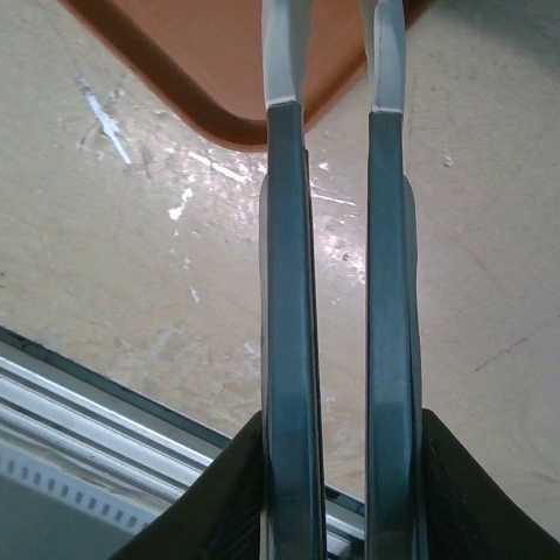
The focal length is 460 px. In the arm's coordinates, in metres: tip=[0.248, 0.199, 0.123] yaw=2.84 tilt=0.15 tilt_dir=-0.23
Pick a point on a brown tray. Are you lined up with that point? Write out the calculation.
Brown tray: at (195, 49)
Where the gripper would land: (344, 433)
Offset right in the picture ≈ -0.072 m
Offset up in the picture ≈ 0.070 m
Picture right, in the arm's axes = (cos(yaw), sin(yaw)) = (cos(2.84), sin(2.84)) = (-0.955, 0.297)
Picture up, in the arm's axes = (-sin(yaw), cos(yaw)) = (-0.297, -0.955)
Move = offset right × picture right + offset up × picture up = -0.072 × (-0.955, 0.297) + 0.070 × (-0.297, -0.955) = (0.048, -0.088) m
Goal = tip + move = (0.248, 0.199) + (0.048, -0.088) = (0.296, 0.111) m
Length of the move = √(0.048² + (-0.088)²) = 0.100 m
Lined up (within 0.02 m)? 0.100 ≥ 0.02, so no
